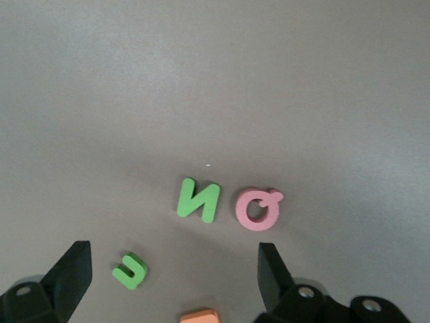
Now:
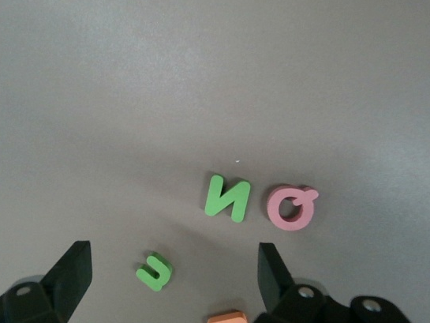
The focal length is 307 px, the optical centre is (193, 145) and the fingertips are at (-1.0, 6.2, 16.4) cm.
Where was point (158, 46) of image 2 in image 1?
[136, 56]
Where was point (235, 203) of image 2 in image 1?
[205, 205]
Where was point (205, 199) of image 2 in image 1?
[177, 201]
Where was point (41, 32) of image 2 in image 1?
[35, 38]
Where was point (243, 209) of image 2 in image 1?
[213, 211]
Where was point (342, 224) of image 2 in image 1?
[305, 225]
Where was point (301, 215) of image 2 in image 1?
[267, 216]
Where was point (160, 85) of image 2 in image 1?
[136, 93]
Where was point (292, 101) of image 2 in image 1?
[258, 109]
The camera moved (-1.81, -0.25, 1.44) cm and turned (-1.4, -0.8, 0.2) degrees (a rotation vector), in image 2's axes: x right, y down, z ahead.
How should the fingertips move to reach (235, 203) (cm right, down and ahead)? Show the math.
Same point in image 1: (205, 205)
Lens distortion: small
With the camera's turn undone = (205, 205) rotated by (1.4, 0.8, -0.2) degrees = (209, 197)
Shift in x = 209 - 235 = -26 px
Pixels from centre = 209 - 193 = 16 px
Depth = (focal length * move right - pixels from centre * move ahead) / shift = (307 * (-1.81) - 16 * 1.44) / (-26) = (-555.67 - 23.04) / (-26) = -578.71 / (-26) = 22.3 cm
Right of the camera = (x - centre x) * depth / focal length = (235 - 193) * 22.3 / 307 = 3.1 cm
Down from the camera = (y - centre y) * depth / focal length = (203 - 145) * 22.3 / 307 = 4.2 cm
From the fingertips = (right, down, depth) - fingertips = (3.1, 4.2, 22.3) - (-1.0, 6.2, 16.4) = (4.1, -2.0, 5.9) cm
Between the fingers? no
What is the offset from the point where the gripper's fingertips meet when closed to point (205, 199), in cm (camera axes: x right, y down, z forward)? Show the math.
Same point in image 1: (177, 201)
Lens distortion: small
With the camera's turn undone = (177, 201) rotated by (1.4, 0.8, -0.2) degrees = (182, 193)
Shift in x = 182 - 205 = -23 px
Pixels from centre = 182 - 193 = -11 px
Depth = (focal length * move right - pixels from centre * move ahead) / shift = (307 * (-1.81) - (-11) * 1.44) / (-23) = (-555.67 - (-15.84)) / (-23) = -539.83 / (-23) = 23.5 cm
Right of the camera = (x - centre x) * depth / focal length = (205 - 193) * 23.5 / 307 = 0.9 cm
Down from the camera = (y - centre y) * depth / focal length = (199 - 145) * 23.5 / 307 = 4.1 cm
From the fingertips = (right, down, depth) - fingertips = (0.9, 4.1, 23.5) - (-1.0, 6.2, 16.4) = (1.9, -2.1, 7.1) cm
Between the fingers? no
